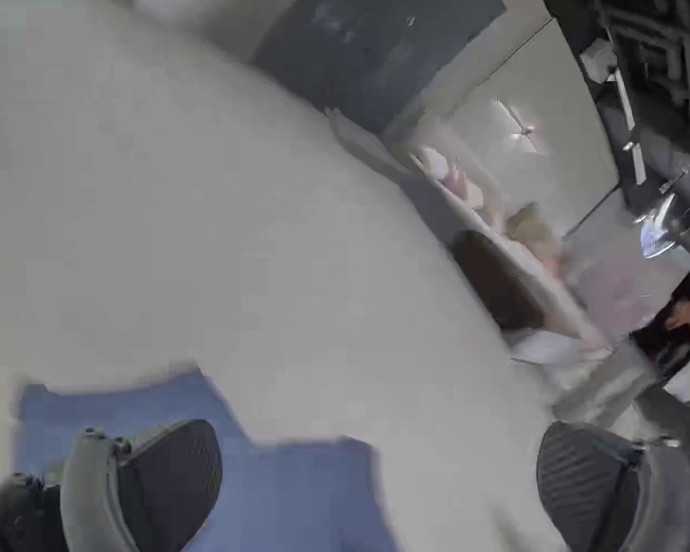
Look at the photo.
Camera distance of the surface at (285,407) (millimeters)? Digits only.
246

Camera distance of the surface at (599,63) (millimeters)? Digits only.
2357

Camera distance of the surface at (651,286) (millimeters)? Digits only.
4119

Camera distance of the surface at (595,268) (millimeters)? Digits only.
5345

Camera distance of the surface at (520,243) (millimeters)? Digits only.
4181

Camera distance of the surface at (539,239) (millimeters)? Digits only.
4284

